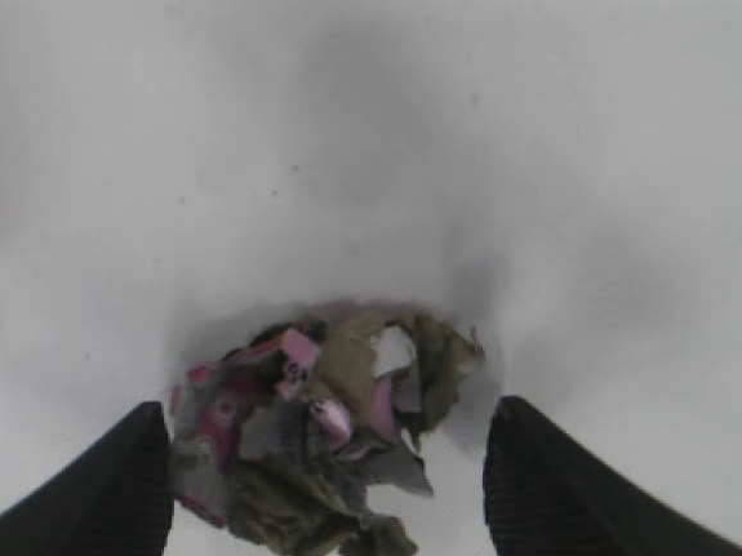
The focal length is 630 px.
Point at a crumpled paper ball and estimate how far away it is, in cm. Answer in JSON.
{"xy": [316, 439], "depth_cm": 10.6}
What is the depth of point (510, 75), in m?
0.096
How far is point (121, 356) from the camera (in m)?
0.119
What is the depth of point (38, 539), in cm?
7.5
